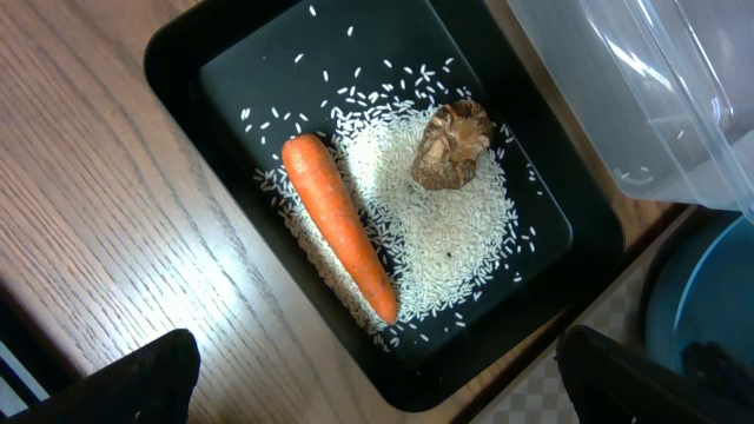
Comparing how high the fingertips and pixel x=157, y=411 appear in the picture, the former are higher.
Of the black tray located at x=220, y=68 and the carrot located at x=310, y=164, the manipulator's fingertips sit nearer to the carrot.
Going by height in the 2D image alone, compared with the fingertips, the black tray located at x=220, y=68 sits higher.
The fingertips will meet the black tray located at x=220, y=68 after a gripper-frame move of 10.3 cm to the left, 4.7 cm up and 19.1 cm forward.
